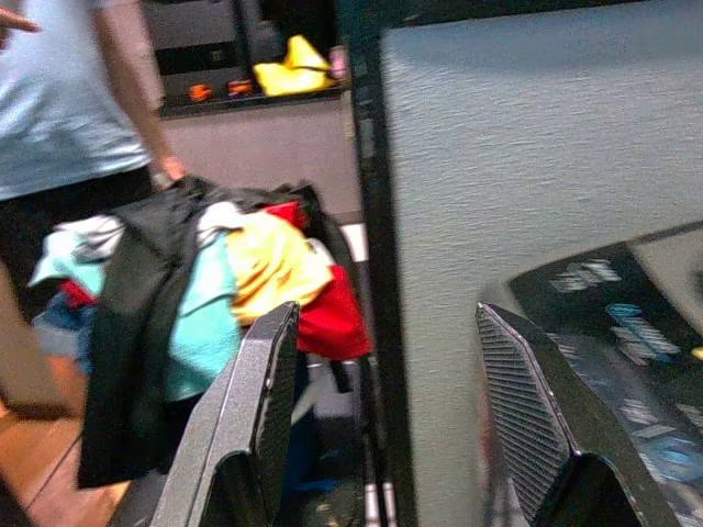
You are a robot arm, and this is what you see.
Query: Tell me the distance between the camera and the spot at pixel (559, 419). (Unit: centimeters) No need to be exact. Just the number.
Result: 7
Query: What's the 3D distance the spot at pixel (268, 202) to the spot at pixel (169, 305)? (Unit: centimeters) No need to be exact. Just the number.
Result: 21
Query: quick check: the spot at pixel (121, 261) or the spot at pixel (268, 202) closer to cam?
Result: spot at pixel (121, 261)
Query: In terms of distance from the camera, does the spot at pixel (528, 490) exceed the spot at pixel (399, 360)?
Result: no
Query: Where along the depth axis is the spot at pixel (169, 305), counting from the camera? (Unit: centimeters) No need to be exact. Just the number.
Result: 49
